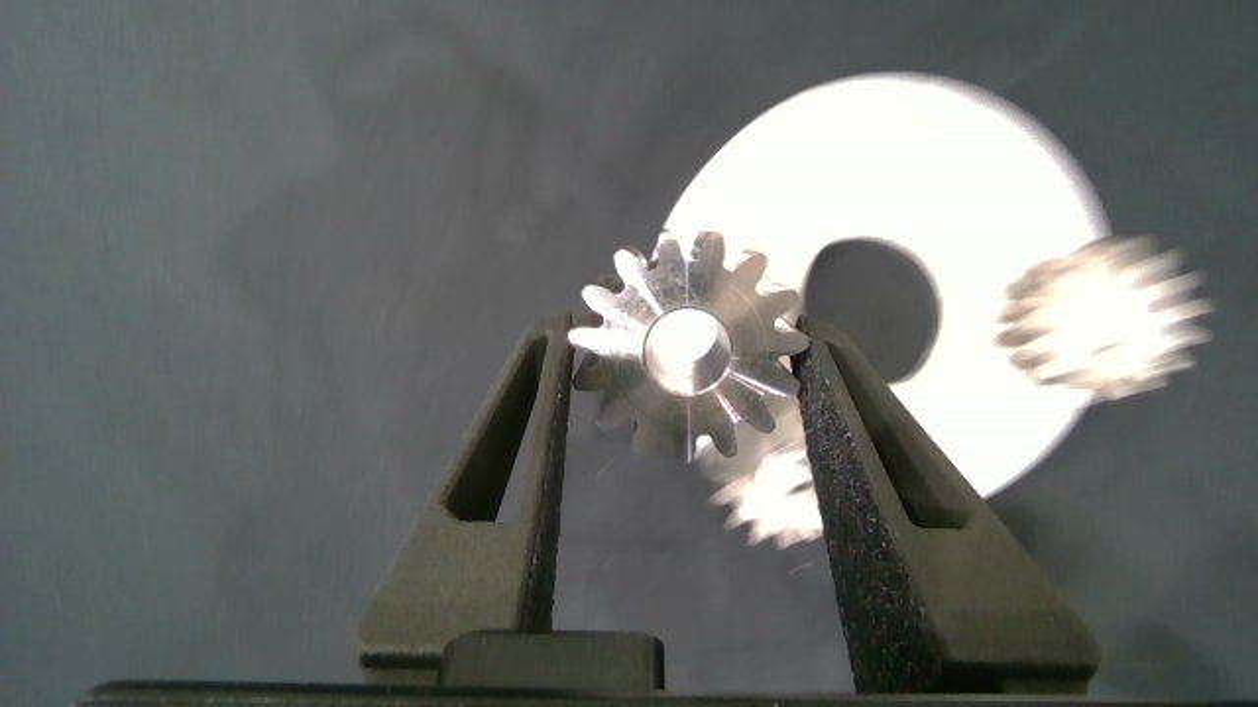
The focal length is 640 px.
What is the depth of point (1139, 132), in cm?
20.2
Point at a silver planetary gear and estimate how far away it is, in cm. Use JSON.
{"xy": [692, 340], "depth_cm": 11.1}
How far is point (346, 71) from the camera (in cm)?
21.1
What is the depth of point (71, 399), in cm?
22.0
